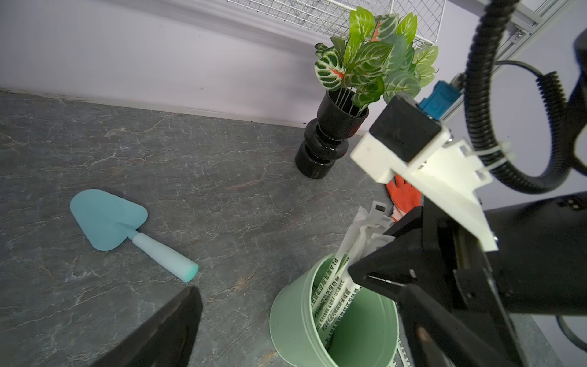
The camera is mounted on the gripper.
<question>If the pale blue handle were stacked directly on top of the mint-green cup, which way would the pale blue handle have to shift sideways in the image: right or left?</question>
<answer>right</answer>
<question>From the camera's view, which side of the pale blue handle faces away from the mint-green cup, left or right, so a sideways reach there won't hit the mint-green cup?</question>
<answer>left</answer>
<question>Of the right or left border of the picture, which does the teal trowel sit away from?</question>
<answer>right</answer>
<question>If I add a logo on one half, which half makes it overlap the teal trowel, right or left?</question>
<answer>left</answer>
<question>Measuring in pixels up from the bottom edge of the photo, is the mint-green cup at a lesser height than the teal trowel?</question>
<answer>yes</answer>
